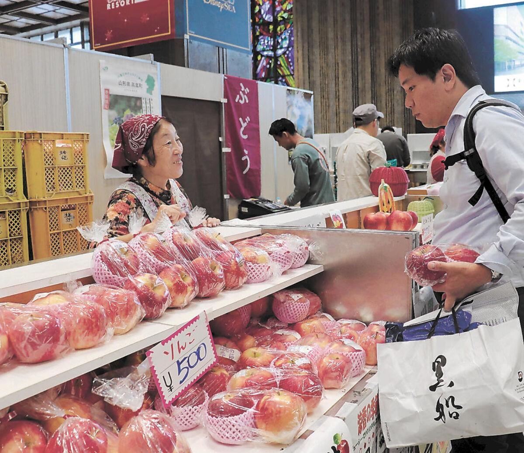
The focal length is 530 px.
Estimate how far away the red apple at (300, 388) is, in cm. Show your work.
Opposite edges: (279, 370), (319, 403)
Physical size ≈ 14.2 cm
Apparent size = √((319 − 279)² + (403 − 370)²) = 52 px
Depth = focal length × physical size / apparent size = 530 × 14.2 / 52 = 144.7 cm
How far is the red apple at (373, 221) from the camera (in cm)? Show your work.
Opposite edges: (363, 221), (387, 221)
Physical size ≈ 13.1 cm
Apparent size = 387 − 363 = 24 px
Depth = focal length × physical size / apparent size = 530 × 13.1 / 24 = 289.3 cm
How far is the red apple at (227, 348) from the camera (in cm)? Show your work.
Opposite edges: (216, 351), (240, 351)
Physical size ≈ 7.8 cm
Apparent size = 240 − 216 = 24 px
Depth = focal length × physical size / apparent size = 530 × 7.8 / 24 = 172.2 cm
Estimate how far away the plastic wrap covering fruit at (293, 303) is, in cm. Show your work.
Opposite edges: (271, 306), (321, 306)
Physical size ≈ 18.9 cm
Apparent size = 321 − 271 = 50 px
Depth = focal length × physical size / apparent size = 530 × 18.9 / 50 = 200.3 cm
